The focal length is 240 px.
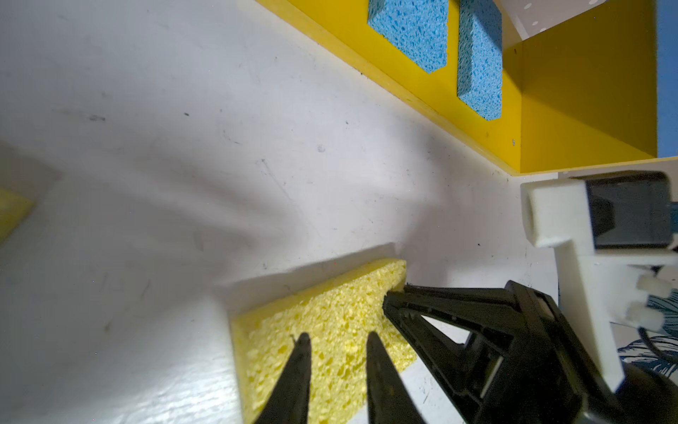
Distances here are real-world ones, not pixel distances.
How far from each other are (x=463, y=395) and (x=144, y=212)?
0.624 ft

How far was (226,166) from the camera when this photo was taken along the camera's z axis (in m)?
0.116

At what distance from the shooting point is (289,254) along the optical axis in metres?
0.136

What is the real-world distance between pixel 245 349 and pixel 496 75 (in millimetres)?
330

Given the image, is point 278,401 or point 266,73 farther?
point 266,73

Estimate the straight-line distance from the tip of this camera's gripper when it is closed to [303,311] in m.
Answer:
0.038

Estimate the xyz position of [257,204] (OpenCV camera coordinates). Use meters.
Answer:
(-0.042, -0.001, 0.125)

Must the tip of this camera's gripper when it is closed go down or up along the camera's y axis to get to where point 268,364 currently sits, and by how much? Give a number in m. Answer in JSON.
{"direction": "down", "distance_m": 0.020}

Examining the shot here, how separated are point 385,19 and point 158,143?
15.0 cm

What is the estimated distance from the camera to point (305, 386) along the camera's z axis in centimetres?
7.4

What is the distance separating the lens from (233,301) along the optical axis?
118 millimetres

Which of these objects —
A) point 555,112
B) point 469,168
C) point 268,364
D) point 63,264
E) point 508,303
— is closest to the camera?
point 63,264

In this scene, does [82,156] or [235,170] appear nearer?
[82,156]

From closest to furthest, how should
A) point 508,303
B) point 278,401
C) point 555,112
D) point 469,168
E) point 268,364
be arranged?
1. point 278,401
2. point 268,364
3. point 508,303
4. point 469,168
5. point 555,112

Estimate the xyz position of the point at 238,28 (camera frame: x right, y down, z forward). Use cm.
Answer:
(-5.0, -8.4, 12.0)

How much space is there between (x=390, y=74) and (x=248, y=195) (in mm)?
128

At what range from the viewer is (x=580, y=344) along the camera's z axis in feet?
0.407

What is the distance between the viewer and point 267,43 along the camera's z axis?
0.422 ft

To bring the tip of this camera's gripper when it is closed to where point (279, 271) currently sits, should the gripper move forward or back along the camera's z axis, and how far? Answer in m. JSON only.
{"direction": "forward", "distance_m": 0.039}

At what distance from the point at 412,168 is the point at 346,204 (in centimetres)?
8.1

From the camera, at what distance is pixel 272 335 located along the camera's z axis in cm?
11.7

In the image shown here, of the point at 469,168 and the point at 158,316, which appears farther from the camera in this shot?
the point at 469,168

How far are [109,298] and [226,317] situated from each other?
0.045m

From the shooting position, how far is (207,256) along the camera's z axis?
0.111 meters

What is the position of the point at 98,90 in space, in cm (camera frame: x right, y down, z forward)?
(-9.0, -4.1, 8.9)

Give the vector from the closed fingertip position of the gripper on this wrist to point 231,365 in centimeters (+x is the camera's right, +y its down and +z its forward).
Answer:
(-5.2, 2.2, 2.3)

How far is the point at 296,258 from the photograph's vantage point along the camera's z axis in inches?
5.47
